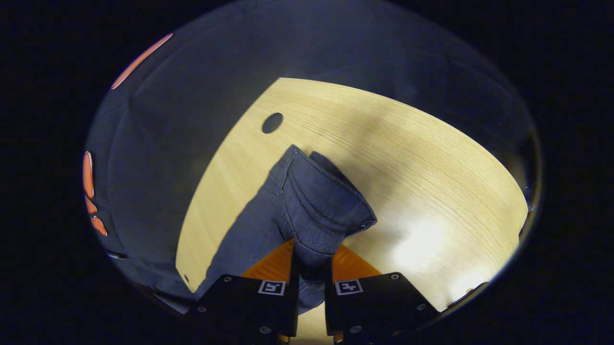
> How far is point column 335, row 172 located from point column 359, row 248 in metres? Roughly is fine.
About 0.12 metres.
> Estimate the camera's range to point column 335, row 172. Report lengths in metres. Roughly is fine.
0.22 metres or so.
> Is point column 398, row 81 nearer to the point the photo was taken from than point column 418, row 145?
No.
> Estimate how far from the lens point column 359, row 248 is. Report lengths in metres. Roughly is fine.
About 0.17 metres from the camera.
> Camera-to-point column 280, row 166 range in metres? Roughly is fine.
About 0.26 metres.
